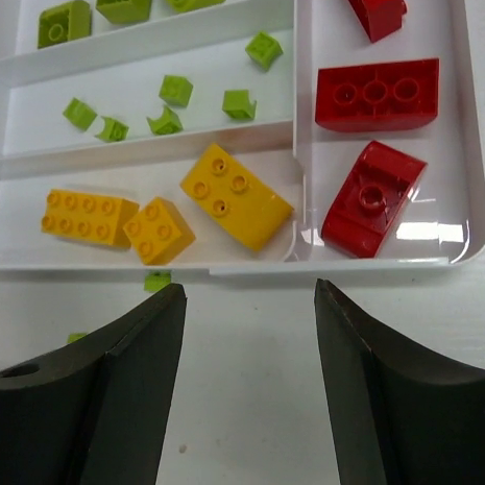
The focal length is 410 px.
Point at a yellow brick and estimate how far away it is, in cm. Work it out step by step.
Pixel: (239, 202)
Edges: (195, 166), (275, 232)
Apparent size = √((275 − 195)² + (232 − 166)²) = 104 px
Physical size ≈ 5.7 cm
Distance from the camera = focal length × physical size ÷ apparent size = 410 × 5.7 ÷ 104 = 22.5 cm
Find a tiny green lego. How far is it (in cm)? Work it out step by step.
Pixel: (64, 23)
Edges: (39, 29), (90, 15)
Apparent size = √((90 − 39)² + (29 − 15)²) = 53 px
Physical size ≈ 4.0 cm
Distance from the camera = focal length × physical size ÷ apparent size = 410 × 4.0 ÷ 53 = 30.9 cm
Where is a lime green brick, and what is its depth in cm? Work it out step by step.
Pixel: (265, 49)
Edges: (252, 39), (275, 60)
Apparent size = √((275 − 252)² + (60 − 39)²) = 31 px
Physical size ≈ 2.0 cm
Distance from the camera = focal length × physical size ÷ apparent size = 410 × 2.0 ÷ 31 = 26.5 cm
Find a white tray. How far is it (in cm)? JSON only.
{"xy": [24, 119], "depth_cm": 33.4}
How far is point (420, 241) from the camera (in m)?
0.223
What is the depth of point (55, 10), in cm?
30.8
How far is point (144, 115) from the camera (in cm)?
29.3
